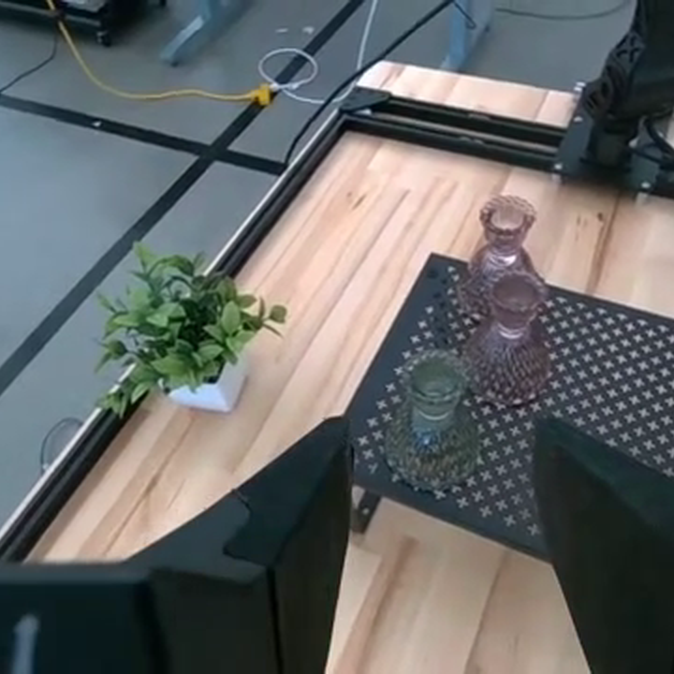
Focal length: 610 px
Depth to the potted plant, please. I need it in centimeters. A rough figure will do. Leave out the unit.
52
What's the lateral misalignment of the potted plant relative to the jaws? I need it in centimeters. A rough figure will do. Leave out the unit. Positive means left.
19
